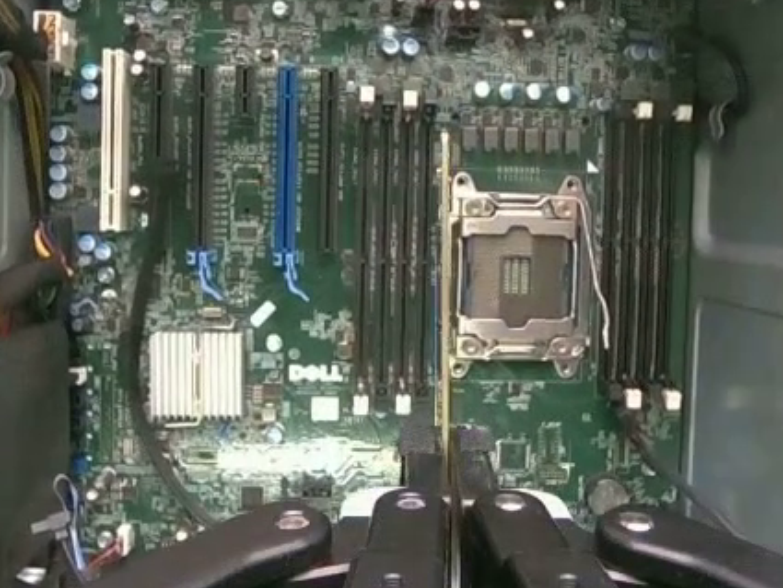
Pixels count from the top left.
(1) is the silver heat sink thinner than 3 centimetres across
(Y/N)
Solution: N.
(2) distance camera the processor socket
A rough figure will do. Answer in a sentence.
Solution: Measured from the camera, the processor socket is 37 centimetres away.
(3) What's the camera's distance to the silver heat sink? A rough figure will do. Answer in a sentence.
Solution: The silver heat sink is at a depth of 35 centimetres.
